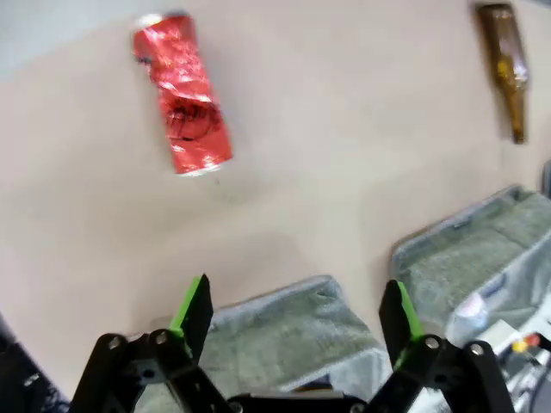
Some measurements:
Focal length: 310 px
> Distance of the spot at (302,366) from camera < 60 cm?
yes
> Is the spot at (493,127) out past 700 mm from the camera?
no
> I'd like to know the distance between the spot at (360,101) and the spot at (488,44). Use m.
0.217 m
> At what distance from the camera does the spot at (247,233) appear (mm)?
308 mm
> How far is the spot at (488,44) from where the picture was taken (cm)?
29.4 cm
